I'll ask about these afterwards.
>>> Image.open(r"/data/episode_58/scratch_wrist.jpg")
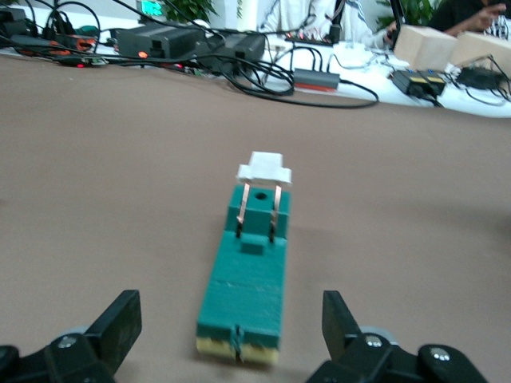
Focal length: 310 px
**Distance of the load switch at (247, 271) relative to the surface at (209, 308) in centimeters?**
Around 3.2 centimetres.

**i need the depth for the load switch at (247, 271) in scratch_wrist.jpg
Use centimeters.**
Around 18.2 centimetres.

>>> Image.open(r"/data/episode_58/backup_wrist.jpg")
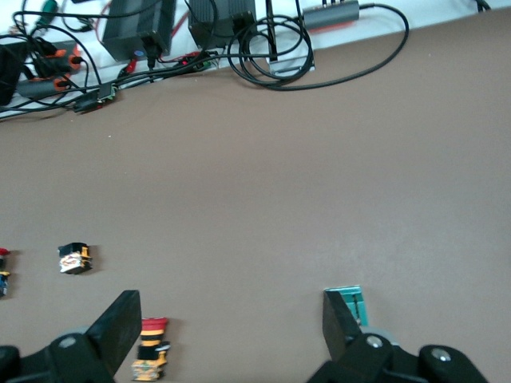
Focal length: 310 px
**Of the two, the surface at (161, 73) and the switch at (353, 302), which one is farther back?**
The surface at (161, 73).

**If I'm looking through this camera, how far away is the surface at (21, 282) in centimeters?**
Around 50.4 centimetres.

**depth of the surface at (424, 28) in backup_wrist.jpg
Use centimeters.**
Around 50.3 centimetres.

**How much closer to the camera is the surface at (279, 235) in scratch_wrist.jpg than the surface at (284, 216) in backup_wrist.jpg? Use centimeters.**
24.1 centimetres.

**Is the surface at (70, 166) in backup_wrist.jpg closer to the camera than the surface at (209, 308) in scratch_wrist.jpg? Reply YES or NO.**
NO.

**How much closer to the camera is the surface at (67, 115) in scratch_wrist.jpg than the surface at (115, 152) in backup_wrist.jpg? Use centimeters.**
14.6 centimetres.

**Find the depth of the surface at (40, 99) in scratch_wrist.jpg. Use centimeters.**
Around 44.9 centimetres.

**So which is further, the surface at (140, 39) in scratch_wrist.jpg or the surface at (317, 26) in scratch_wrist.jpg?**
The surface at (317, 26) in scratch_wrist.jpg.

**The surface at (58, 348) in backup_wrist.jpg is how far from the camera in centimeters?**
Around 10.0 centimetres.

